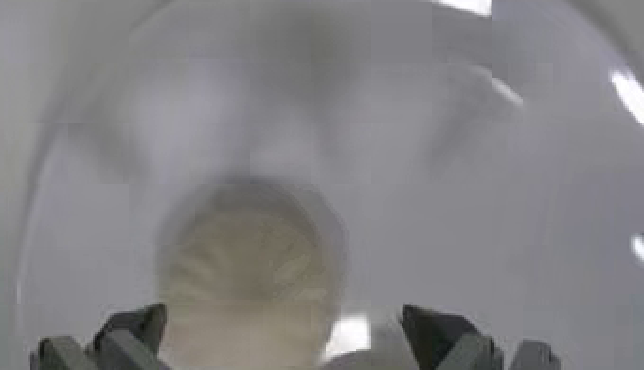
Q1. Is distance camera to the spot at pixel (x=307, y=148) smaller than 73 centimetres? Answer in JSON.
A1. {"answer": true}

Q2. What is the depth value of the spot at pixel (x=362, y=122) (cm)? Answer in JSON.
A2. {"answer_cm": 30.0}

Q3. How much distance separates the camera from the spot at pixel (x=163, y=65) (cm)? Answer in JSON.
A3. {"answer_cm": 27.0}

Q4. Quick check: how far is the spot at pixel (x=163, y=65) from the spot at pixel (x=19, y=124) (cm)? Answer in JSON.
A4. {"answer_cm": 7.4}

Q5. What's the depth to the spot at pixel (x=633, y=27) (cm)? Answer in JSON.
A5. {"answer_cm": 33.0}

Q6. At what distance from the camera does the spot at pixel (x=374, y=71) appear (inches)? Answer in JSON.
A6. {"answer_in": 11.7}

